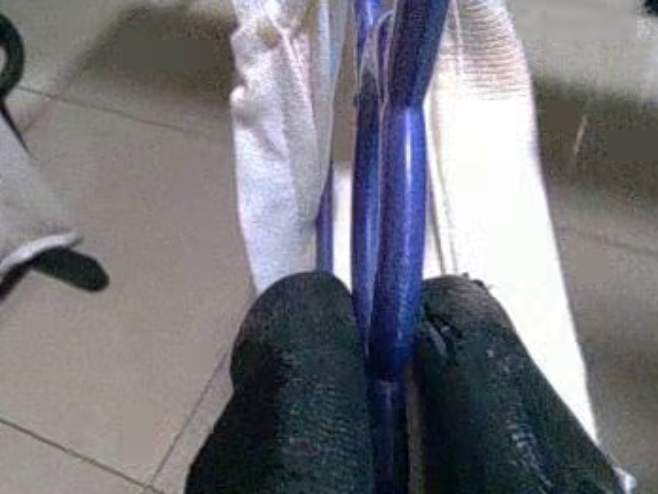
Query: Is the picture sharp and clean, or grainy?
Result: Grainy and a bit blurry
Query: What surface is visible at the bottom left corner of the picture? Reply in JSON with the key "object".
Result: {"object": "tiled floor"}
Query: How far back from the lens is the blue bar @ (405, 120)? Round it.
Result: ~8 cm
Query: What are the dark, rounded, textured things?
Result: They look like the two black fingertips of the gripper.
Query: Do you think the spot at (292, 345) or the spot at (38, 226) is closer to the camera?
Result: the spot at (292, 345)
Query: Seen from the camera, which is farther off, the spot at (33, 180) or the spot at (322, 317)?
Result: the spot at (33, 180)
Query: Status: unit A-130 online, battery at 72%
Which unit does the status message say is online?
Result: A-130
